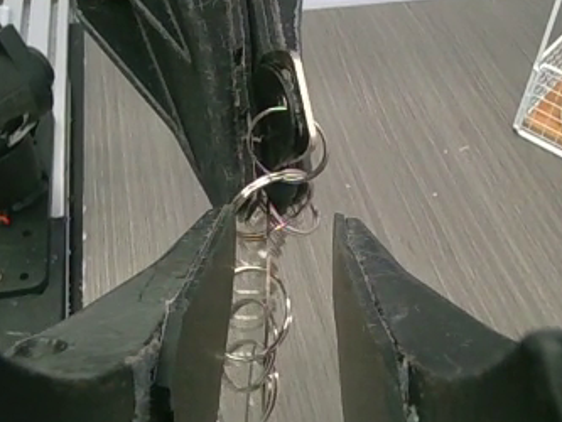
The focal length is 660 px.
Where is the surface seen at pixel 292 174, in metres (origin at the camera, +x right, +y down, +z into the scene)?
(0.003, -0.008, 0.151)

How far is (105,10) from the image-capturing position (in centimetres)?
17.4

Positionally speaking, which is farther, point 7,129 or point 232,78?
point 7,129

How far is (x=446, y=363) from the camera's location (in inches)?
2.65

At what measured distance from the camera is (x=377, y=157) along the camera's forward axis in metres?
0.575

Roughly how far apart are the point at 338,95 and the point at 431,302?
21.71 inches

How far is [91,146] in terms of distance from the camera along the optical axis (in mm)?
576

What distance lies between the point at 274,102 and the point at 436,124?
482mm

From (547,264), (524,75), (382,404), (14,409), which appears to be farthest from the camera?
(524,75)

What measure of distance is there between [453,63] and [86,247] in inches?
15.98

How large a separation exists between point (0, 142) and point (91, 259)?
0.365ft

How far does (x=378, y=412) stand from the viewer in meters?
0.073

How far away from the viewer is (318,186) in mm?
551

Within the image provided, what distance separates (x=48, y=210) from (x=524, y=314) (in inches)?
14.29

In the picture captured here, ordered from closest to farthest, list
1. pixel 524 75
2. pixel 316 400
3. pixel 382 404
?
pixel 382 404, pixel 316 400, pixel 524 75

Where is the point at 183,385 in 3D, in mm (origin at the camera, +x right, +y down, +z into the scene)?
(-12, 22, 85)

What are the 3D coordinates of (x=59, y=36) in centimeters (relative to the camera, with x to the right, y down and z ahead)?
(-23.1, -18.2, 67.8)

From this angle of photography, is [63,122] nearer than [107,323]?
No

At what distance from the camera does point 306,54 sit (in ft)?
2.200

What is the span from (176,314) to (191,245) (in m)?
0.032

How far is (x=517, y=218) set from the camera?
535 mm

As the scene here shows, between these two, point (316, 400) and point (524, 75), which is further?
point (524, 75)

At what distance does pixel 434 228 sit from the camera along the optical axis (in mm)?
526
